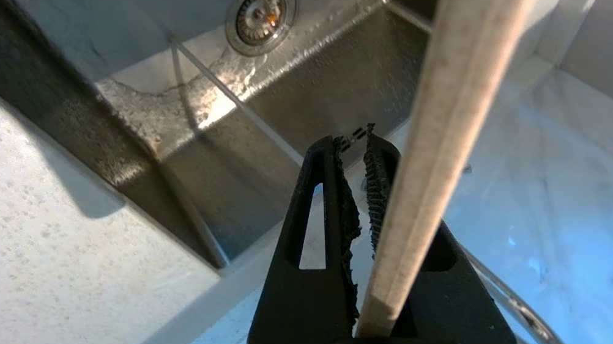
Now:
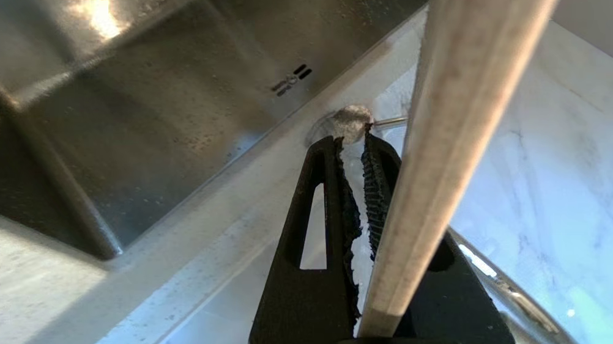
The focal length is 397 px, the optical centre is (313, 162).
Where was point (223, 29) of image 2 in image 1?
[300, 100]
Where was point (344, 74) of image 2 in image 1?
[391, 134]
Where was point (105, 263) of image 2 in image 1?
[218, 270]
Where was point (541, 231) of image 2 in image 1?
[561, 265]
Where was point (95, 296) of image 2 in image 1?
[211, 293]
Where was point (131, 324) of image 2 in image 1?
[229, 319]
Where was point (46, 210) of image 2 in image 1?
[181, 232]
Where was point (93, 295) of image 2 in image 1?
[210, 293]
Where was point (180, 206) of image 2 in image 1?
[269, 233]
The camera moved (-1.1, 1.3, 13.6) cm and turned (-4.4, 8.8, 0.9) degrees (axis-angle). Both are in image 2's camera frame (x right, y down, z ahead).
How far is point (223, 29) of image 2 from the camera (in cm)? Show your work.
Same point in image 1: (300, 100)
Lens distortion: small
Without the rotation = (300, 100) rotated by (4.4, -8.8, -0.9) degrees = (236, 68)
Disparity in y = 68 - 29 = 39 px
Pixels from centre = 68 - 162 = -94 px
Depth = (focal length * move down - pixels from centre * move ahead) / disparity = (397 * 1.3 - (-94) * 13.6) / 39 = (516.1 - (-1278.4)) / 39 = 1794.5 / 39 = 46.0 cm
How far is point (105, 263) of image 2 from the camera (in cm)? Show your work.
Same point in image 1: (218, 270)
Lens distortion: small
Without the rotation = (218, 270) rotated by (4.4, -8.8, -0.9) degrees = (155, 244)
Disparity in x = 155 - 105 = 50 px
Pixels from centre = 155 - 313 = -158 px
Depth = (focal length * move right - pixels from centre * move ahead) / disparity = (397 * (-1.1) - (-158) * 13.6) / 50 = (-436.7 - (-2148.8)) / 50 = 1712.1 / 50 = 34.2 cm
